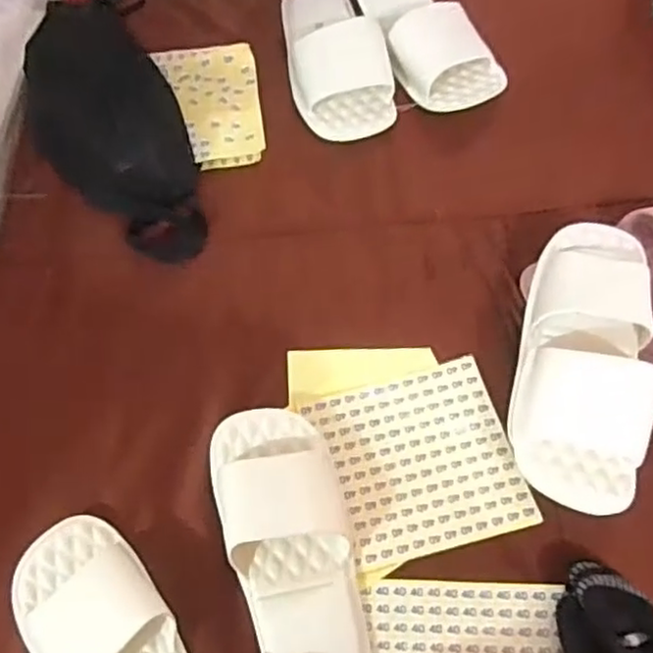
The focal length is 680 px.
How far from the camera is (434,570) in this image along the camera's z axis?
55.4 cm

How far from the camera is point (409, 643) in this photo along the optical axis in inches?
20.64

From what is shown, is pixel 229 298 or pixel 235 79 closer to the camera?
pixel 229 298

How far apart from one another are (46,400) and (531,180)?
0.526 m

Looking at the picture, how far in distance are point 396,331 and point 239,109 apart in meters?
0.313

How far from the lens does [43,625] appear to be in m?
0.494

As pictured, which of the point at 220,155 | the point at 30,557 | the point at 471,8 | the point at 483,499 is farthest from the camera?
the point at 471,8

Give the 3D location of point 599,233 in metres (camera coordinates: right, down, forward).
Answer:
(0.249, -0.082, 0.664)

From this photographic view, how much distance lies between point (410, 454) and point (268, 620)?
188 millimetres

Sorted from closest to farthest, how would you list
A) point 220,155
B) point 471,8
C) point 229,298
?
1. point 229,298
2. point 220,155
3. point 471,8

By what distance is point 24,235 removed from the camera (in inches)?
26.73

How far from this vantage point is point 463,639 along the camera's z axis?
528mm

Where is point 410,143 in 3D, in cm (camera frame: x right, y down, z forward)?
(8.7, -19.2, 76.2)

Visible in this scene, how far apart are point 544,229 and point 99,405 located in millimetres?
462

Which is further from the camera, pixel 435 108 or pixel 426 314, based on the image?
pixel 435 108

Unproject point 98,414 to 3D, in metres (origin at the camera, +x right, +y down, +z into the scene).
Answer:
(-0.206, 0.079, 0.590)

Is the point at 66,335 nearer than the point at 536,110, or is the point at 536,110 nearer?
the point at 66,335

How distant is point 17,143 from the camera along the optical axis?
0.727m

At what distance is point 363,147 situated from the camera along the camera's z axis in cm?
76.5

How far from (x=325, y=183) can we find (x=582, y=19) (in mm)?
344

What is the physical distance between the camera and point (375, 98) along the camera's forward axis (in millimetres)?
778

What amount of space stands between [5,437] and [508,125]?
23.54 inches

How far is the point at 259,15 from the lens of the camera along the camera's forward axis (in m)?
0.840
